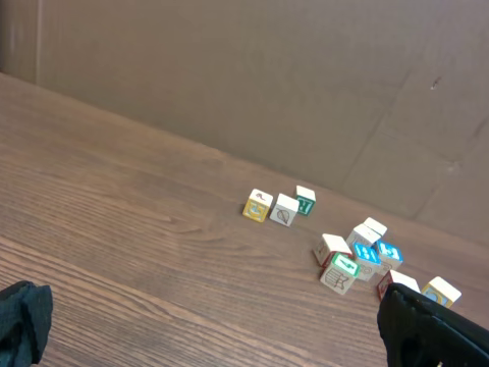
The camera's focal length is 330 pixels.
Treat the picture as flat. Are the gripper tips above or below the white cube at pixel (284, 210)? The gripper tips appear below the white cube at pixel (284, 210) in the picture.
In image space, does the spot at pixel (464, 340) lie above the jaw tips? No.
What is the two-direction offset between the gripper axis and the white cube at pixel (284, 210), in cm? You'd move 11.4cm right and 16.2cm down.
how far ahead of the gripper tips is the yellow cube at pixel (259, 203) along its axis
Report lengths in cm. 32.1cm or so.
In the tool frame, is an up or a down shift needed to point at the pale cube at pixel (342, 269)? Shift down.
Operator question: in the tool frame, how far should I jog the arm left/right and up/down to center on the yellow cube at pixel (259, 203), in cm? Move 7.6cm right and 14.8cm down.
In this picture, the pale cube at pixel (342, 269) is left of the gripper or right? I'm going with right.
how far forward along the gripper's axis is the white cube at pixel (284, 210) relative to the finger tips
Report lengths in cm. That'd be 32.6cm.
